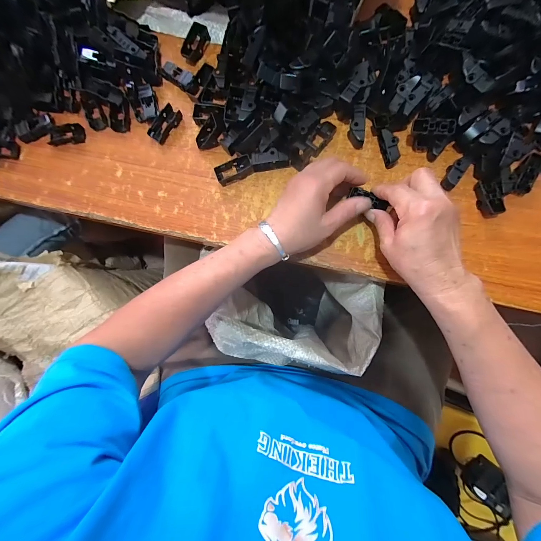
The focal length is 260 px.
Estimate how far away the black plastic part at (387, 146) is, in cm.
33.6
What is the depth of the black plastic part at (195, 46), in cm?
37.8
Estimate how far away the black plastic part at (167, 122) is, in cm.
37.3
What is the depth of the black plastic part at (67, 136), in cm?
38.1
